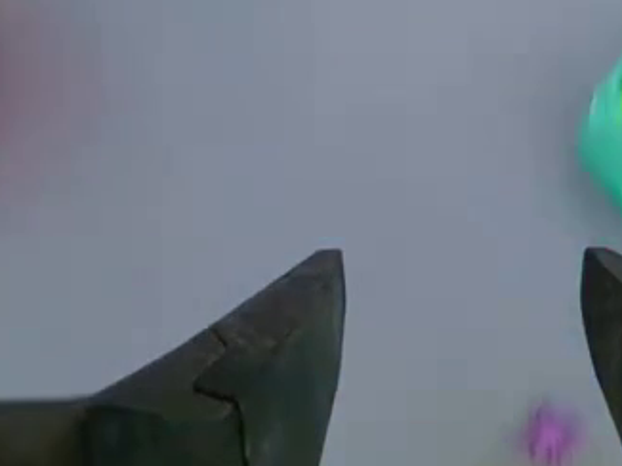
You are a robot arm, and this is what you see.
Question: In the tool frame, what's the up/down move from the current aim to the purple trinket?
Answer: The tool-frame vertical offset from the gripper line to the purple trinket comes out to 13.3 cm down.

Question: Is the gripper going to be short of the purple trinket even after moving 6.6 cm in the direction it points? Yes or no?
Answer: yes

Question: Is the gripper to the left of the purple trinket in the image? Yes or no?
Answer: yes

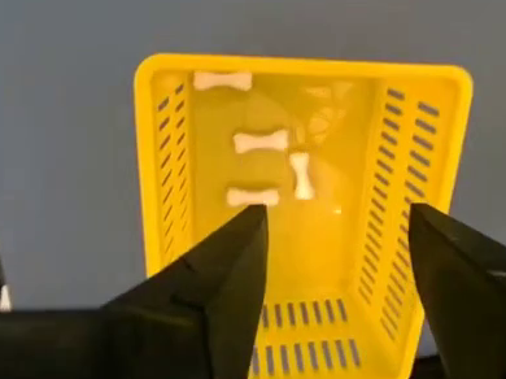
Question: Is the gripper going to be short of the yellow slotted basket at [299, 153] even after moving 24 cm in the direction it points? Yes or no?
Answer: no

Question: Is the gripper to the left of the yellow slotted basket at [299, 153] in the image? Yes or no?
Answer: no

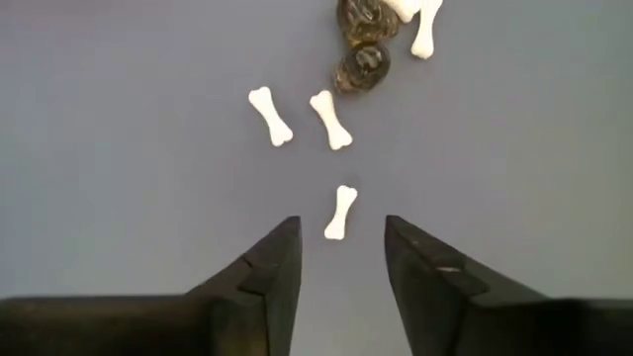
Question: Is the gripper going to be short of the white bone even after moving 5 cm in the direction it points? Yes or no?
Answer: no

